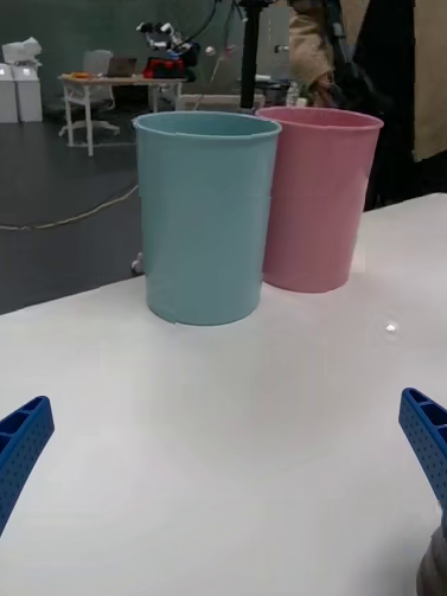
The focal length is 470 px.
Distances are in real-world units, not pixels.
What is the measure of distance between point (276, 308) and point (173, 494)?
0.298m

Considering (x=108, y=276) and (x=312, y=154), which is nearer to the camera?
(x=312, y=154)

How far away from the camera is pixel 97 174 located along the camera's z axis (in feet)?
13.929

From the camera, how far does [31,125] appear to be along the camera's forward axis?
6.224 meters

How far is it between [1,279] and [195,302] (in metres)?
2.256

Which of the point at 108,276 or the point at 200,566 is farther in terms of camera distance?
the point at 108,276

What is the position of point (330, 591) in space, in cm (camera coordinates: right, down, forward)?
(6.7, 18.3, 29.7)

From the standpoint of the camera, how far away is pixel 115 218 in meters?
3.360

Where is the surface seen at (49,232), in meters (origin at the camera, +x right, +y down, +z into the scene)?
(-1.156, -0.436, 3.083)

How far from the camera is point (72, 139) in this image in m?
5.272

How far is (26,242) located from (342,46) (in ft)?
8.240

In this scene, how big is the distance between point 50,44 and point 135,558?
671.0 centimetres

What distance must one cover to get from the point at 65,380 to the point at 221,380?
15.3 centimetres

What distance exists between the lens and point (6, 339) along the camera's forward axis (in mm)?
515

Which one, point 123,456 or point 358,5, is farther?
point 358,5

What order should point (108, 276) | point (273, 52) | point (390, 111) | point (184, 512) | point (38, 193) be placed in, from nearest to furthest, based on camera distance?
point (184, 512)
point (390, 111)
point (108, 276)
point (38, 193)
point (273, 52)

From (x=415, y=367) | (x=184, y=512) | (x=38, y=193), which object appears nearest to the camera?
(x=184, y=512)

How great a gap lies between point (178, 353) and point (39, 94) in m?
6.162

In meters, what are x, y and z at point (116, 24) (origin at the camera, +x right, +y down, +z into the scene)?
(-1.464, -3.760, 6.186)

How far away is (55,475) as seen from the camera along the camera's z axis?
36.7 centimetres

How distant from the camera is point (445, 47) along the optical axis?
3.277ft

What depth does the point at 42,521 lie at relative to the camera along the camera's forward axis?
1.088ft

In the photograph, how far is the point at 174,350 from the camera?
51.5 cm
